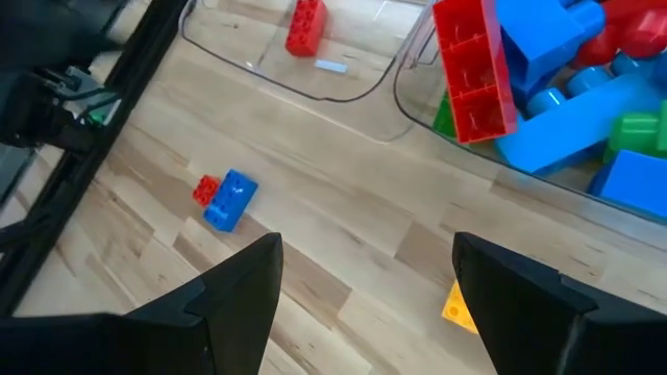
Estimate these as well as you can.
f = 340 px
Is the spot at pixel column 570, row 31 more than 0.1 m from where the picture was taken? Yes.
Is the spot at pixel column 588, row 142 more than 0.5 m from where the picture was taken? No.
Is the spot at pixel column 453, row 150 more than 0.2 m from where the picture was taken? Yes.
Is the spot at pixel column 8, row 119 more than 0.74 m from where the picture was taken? No.
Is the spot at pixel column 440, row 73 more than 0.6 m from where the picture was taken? No.
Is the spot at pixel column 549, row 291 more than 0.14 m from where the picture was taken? No.
